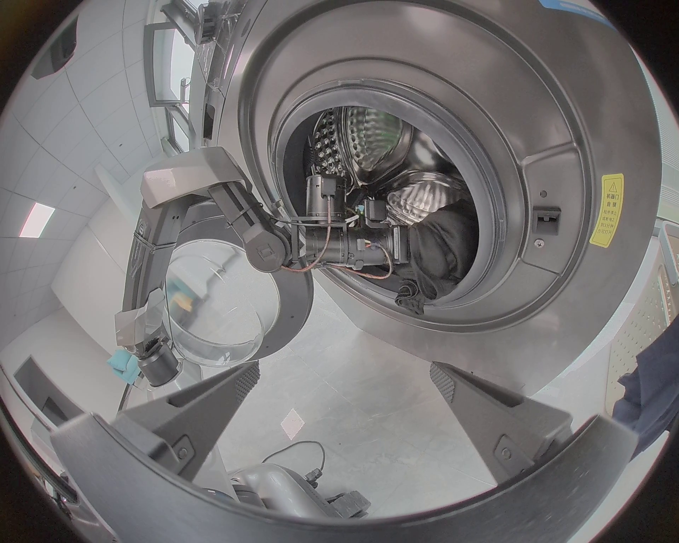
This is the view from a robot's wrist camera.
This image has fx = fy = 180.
Query: What depth would a depth sensor at the camera report for the surface at (x=431, y=258)?
(A) 37.4 centimeters (B) 66.2 centimeters (C) 11.9 centimeters (D) 21.1 centimeters
Result: D
Query: The surface at (x=312, y=382) further away than the surface at (x=199, y=305)?
(A) No (B) Yes
Result: B
Query: What's the camera's distance to the surface at (x=481, y=256)?
(A) 21.2 centimeters (B) 14.6 centimeters
Result: B
Query: How far from the camera would you say the surface at (x=323, y=424) is?
(A) 101.8 centimeters (B) 22.1 centimeters (C) 47.4 centimeters (D) 218.5 centimeters
Result: C
Query: Work out how far the surface at (x=255, y=293) is from the camera's viewpoint.
(A) 84.2 centimeters (B) 182.1 centimeters (C) 393.6 centimeters (D) 39.0 centimeters
Result: D
